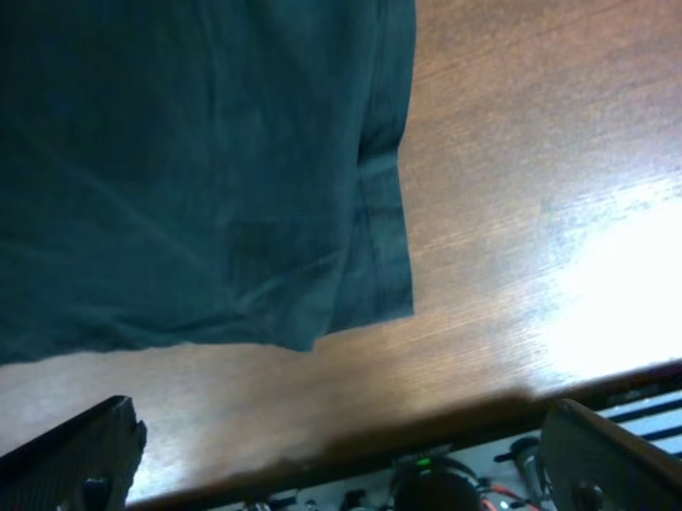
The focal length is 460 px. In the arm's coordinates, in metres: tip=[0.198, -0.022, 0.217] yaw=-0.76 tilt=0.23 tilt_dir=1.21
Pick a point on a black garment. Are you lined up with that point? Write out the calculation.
Black garment: at (147, 192)
Where the gripper would land: (371, 234)
Gap right in the picture ≈ -0.156 m
Gap up in the picture ≈ 0.027 m
Picture right, in the arm's axes = (cos(yaw), sin(yaw)) = (cos(-0.76), sin(-0.76)) = (0.725, -0.689)
Picture up, in the arm's axes = (-sin(yaw), cos(yaw)) = (0.689, 0.725)
Move = gap right × picture right + gap up × picture up = -0.156 × (0.725, -0.689) + 0.027 × (0.689, 0.725) = (-0.094, 0.127) m
Target = tip + move = (0.198, -0.022) + (-0.094, 0.127) = (0.104, 0.105) m
Distance to move = √((-0.094)² + 0.127²) = 0.158 m
Lined up (within 0.02 m)? 0.158 ≥ 0.02, so no
